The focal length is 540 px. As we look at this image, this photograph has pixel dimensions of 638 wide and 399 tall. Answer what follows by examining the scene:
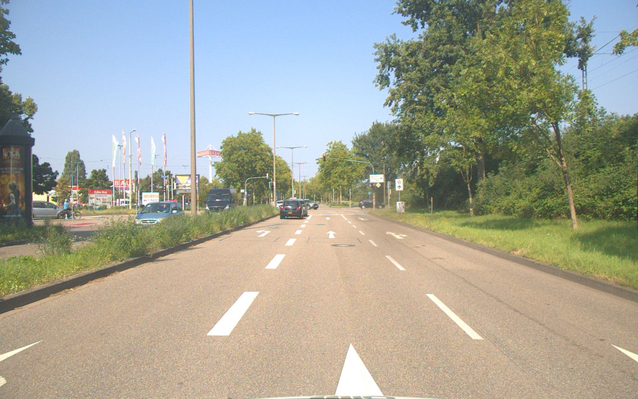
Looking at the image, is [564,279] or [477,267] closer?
[564,279]

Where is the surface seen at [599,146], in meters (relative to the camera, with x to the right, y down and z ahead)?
(15.20, -2.61, 29.56)

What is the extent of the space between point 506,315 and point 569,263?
4840 mm

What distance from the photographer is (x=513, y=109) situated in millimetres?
17895

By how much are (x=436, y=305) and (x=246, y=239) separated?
12.8 meters

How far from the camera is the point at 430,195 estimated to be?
176 ft

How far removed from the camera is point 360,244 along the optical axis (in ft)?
60.8

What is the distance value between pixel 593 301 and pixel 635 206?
12.7 meters

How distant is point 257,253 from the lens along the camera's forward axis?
14887 millimetres

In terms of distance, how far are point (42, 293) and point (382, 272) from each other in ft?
21.0

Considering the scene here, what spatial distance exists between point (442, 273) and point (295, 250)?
576 centimetres

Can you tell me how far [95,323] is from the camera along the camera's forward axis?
648 centimetres

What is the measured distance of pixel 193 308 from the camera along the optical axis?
7.59 metres

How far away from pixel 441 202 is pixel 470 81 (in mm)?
32708

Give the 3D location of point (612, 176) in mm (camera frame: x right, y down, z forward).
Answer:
(11821, -776, 21995)

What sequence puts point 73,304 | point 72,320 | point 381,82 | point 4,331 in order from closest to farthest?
point 4,331 < point 72,320 < point 73,304 < point 381,82

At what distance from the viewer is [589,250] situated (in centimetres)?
1232

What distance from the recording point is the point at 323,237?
21634 millimetres

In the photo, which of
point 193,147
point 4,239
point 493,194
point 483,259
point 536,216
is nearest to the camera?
point 4,239

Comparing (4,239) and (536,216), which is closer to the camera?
(4,239)

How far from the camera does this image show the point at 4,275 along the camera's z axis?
793 centimetres

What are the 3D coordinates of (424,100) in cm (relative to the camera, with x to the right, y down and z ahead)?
(743, -676, 3981)
